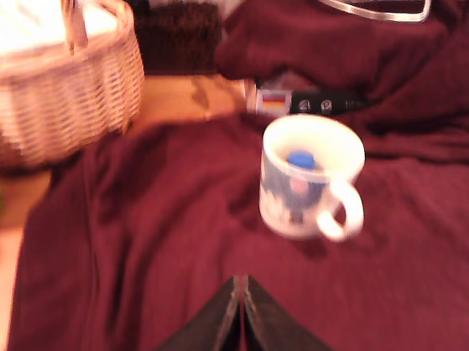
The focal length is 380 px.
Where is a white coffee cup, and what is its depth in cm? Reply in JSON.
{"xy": [310, 196], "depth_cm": 30.3}
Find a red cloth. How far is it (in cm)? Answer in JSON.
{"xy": [143, 228], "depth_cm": 32.9}
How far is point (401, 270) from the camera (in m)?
0.324
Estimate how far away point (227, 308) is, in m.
0.102
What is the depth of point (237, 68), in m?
0.432
